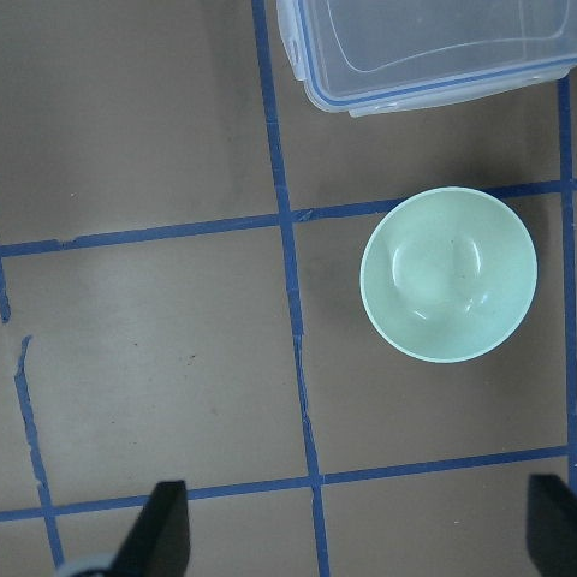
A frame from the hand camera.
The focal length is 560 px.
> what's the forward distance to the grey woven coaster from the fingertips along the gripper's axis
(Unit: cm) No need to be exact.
The camera can't see the grey woven coaster from here.
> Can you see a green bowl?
Yep
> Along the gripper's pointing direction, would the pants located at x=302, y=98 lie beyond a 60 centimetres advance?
I can't find the pants in this picture.
